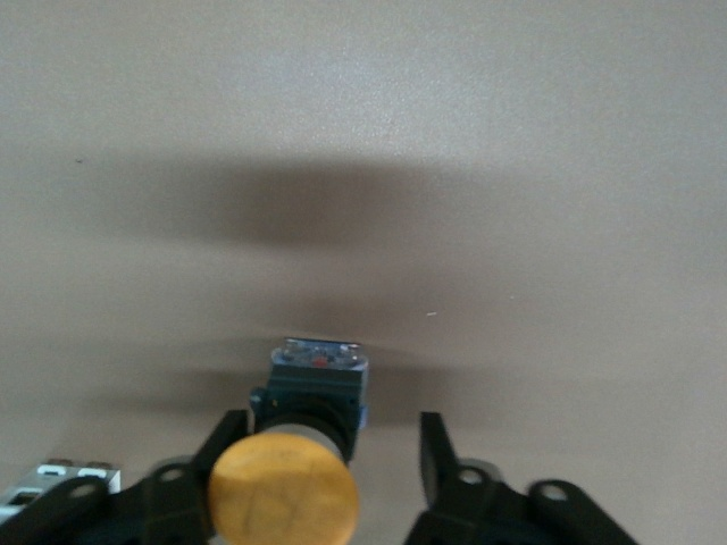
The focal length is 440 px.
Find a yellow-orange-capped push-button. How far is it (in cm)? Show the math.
Location: (281, 491)
Endpoints: (209, 488), (356, 488)
Size in the image = 356 − 209 = 147 px
Physical size ≈ 3.6 cm
Depth = focal length × physical size ÷ size in the image = 440 × 3.6 ÷ 147 = 10.8 cm
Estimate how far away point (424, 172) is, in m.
0.165
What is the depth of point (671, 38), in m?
0.156
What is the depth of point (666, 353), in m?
0.186
